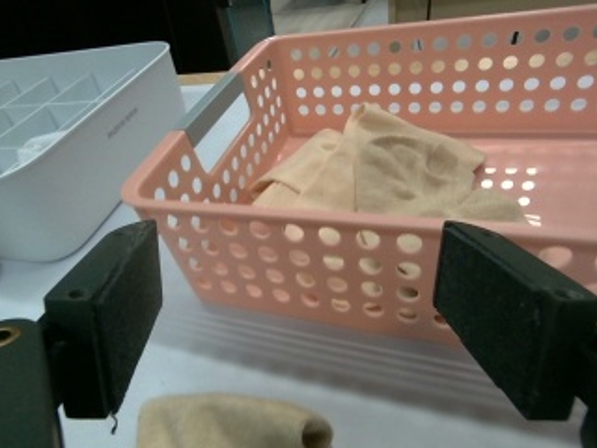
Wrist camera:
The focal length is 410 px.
The depth at the pink basket at (319,252) is 17 centimeters.
The z-distance from the camera to point (474,64) is 29 centimeters.
Comparing point (411,336) with point (131,30), the nearer to the camera is point (411,336).
